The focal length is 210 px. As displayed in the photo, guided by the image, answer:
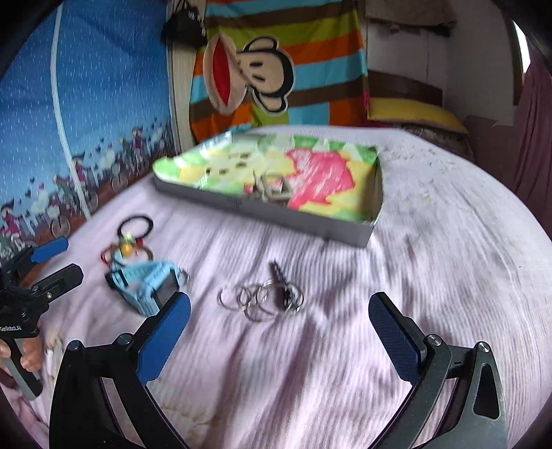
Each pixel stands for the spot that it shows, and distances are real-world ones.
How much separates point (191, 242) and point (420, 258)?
25.8cm

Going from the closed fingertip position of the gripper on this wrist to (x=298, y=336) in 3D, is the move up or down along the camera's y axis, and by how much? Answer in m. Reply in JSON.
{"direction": "down", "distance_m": 0.043}

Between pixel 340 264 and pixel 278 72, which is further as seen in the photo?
pixel 278 72

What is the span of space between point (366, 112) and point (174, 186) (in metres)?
1.195

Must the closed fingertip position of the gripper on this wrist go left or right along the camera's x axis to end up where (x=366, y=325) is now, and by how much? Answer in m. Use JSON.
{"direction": "right", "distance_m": 0.071}

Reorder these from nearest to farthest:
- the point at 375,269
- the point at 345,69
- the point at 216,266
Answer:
the point at 375,269, the point at 216,266, the point at 345,69

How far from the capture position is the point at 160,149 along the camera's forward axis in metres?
1.005

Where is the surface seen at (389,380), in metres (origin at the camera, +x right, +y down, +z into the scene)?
(0.081, 0.106, 0.109)

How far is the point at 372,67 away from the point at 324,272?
1.732m

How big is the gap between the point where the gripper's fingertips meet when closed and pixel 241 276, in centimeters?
8.5

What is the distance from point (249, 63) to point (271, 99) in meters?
0.339

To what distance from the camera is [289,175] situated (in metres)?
0.353

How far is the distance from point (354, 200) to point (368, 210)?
0.031 metres

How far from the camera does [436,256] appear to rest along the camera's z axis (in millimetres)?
181

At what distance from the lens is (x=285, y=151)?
0.416 meters

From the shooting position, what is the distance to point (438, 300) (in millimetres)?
147

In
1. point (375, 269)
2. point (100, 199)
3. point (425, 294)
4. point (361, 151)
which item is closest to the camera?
point (425, 294)

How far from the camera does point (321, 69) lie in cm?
115.2

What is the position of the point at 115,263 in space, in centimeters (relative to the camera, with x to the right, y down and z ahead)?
(-17.4, 3.2, 17.8)

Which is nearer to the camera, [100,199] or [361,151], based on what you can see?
[361,151]

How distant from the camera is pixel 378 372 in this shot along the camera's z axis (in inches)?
4.57

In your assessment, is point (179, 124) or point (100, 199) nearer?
point (100, 199)

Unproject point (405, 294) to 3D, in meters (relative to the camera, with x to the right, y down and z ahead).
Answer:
(0.118, 0.056, 0.163)

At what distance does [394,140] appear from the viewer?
1.428 ft

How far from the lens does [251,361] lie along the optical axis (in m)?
0.132

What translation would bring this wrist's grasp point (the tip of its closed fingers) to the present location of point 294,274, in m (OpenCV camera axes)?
(0.016, 0.004, 0.074)

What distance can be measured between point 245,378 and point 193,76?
1.691 meters
